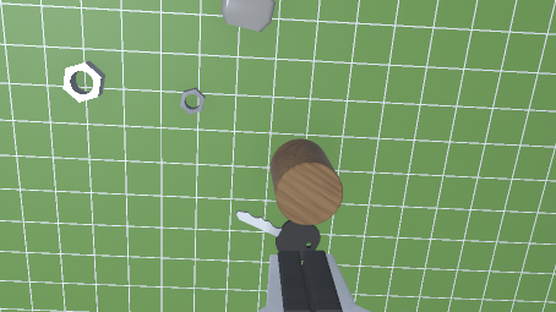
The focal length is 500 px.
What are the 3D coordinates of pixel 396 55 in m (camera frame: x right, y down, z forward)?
(0.066, -0.056, 0.288)

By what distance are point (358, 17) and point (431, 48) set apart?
0.046 metres

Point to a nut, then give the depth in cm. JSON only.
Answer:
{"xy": [190, 108], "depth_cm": 28.3}

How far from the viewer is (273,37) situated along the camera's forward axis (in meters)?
0.280

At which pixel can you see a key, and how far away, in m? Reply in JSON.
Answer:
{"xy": [285, 233], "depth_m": 0.311}

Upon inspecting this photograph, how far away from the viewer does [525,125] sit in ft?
1.004

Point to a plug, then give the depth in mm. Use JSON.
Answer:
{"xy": [249, 0], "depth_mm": 264}

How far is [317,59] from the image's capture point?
0.285 m

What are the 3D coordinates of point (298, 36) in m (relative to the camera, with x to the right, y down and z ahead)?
(0.011, -0.066, 0.281)

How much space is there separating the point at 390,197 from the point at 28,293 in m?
0.242

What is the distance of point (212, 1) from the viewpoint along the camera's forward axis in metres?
0.272

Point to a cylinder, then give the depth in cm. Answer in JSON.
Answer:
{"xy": [305, 182], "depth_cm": 25.5}

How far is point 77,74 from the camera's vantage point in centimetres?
27.7

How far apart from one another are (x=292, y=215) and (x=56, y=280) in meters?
0.168

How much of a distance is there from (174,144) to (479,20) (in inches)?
7.30

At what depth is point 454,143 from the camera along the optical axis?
30.6 cm

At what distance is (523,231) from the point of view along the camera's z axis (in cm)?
32.7

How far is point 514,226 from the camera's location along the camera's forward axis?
32.5 centimetres
